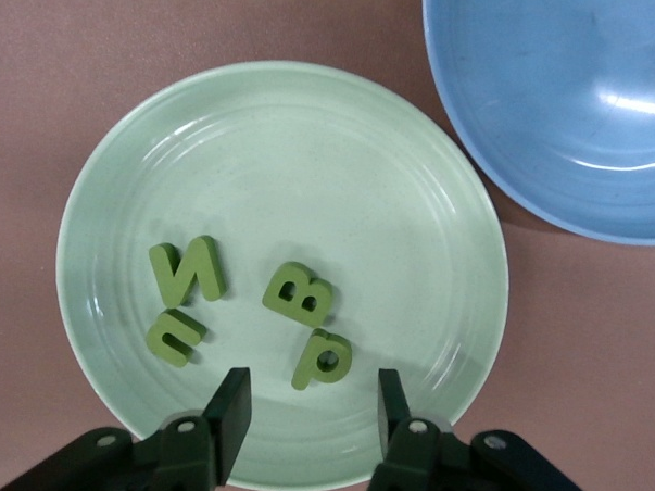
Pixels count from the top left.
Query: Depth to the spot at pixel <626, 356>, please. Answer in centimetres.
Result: 21.0 cm.
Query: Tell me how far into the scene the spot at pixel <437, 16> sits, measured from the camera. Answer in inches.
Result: It's 6.2 in away.
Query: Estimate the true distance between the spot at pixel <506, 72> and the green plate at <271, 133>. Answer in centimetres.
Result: About 10.5 cm.
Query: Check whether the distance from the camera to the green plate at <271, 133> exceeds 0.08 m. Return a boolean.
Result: True
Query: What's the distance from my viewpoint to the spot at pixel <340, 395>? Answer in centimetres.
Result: Approximately 21.8 cm.
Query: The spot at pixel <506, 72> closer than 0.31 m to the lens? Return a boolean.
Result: True
